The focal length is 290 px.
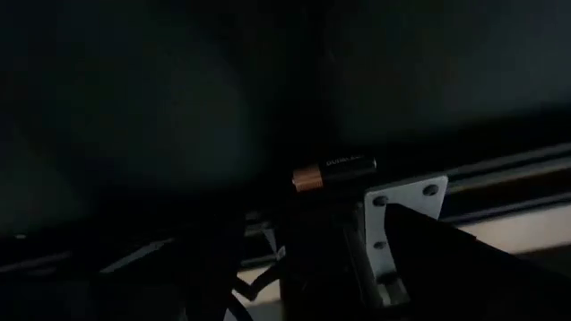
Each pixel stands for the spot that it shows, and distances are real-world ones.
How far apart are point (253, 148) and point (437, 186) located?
10.8 cm

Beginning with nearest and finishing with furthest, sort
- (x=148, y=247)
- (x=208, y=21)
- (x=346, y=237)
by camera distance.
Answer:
1. (x=208, y=21)
2. (x=346, y=237)
3. (x=148, y=247)

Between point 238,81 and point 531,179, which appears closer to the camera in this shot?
point 238,81

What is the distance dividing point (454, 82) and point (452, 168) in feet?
0.159

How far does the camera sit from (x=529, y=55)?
140 mm

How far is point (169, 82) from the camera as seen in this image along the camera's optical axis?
13.1 centimetres

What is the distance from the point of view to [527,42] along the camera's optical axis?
135mm

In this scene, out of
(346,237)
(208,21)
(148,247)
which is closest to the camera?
(208,21)

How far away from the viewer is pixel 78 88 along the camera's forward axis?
128 mm

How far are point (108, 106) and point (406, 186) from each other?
0.158 m

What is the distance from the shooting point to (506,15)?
4.95 inches

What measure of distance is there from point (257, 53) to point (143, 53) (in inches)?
1.86

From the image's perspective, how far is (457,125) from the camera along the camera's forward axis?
166 millimetres

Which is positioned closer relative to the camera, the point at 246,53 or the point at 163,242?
the point at 246,53

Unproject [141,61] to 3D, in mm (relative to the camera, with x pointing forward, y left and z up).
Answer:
(123, 61, 42)

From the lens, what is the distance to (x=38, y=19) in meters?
0.108

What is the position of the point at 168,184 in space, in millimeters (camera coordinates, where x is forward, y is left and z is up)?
(175, 70, -14)

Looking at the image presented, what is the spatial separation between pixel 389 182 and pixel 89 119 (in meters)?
0.159

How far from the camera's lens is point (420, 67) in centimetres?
13.9

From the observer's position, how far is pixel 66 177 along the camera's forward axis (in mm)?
163

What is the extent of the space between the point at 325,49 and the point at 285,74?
0.021m

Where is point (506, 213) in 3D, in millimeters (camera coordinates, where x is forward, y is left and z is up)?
(203, -157, -38)

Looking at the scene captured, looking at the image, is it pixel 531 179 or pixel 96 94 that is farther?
pixel 531 179
